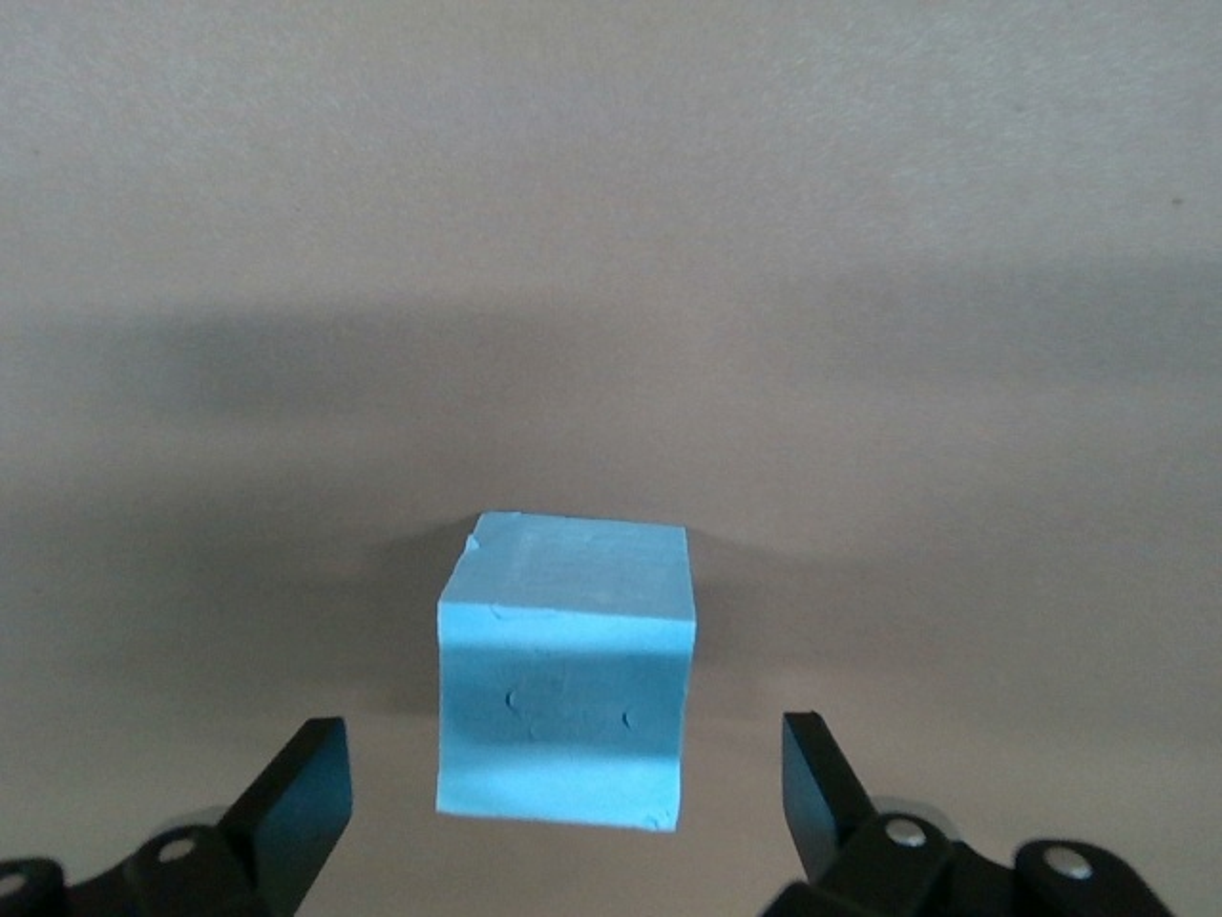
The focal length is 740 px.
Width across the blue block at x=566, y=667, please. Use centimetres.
It's about 5.3 centimetres across.

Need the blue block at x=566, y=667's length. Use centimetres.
I'd guess 7.9 centimetres.

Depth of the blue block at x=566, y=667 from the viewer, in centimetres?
Estimated at 15.7 centimetres.

